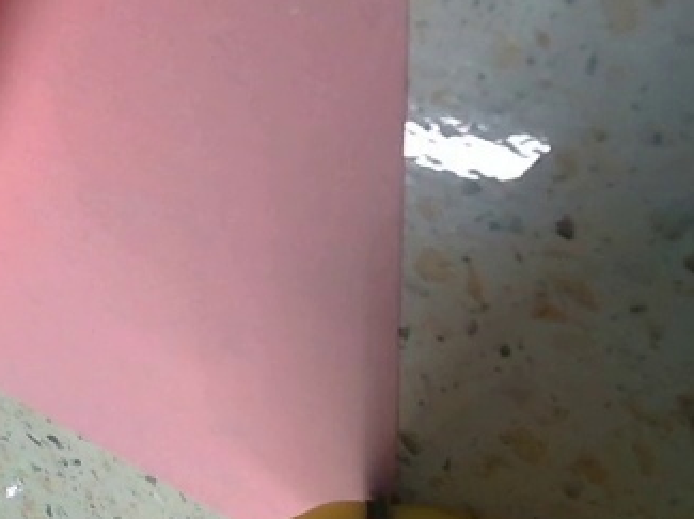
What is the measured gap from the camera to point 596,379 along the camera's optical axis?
0.223 ft

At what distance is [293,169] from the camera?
7.5 cm

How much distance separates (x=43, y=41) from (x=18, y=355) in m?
0.06

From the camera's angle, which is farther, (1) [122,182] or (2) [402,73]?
(1) [122,182]

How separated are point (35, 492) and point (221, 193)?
0.09 meters

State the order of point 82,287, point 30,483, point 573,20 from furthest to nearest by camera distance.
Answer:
point 30,483
point 82,287
point 573,20

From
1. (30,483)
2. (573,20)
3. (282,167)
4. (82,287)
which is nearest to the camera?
(573,20)

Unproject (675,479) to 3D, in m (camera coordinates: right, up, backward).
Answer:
(0.027, -0.018, -0.068)

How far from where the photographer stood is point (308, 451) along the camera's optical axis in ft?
0.31

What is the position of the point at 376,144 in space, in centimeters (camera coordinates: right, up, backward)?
(0.2, 1.0, -6.9)

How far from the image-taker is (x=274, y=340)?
0.290 ft

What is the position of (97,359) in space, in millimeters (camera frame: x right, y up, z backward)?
(-33, -13, -112)

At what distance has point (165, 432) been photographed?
4.36 inches

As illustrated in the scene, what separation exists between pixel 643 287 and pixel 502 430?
22 millimetres

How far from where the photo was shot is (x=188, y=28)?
0.07m

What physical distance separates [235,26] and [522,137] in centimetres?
2.6

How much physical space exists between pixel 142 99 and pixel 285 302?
0.080 feet

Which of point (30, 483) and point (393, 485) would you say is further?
point (30, 483)

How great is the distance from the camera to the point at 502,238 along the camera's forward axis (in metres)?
0.07

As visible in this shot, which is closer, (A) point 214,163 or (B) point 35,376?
(A) point 214,163

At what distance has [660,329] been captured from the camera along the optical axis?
0.204ft

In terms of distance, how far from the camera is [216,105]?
0.08 meters
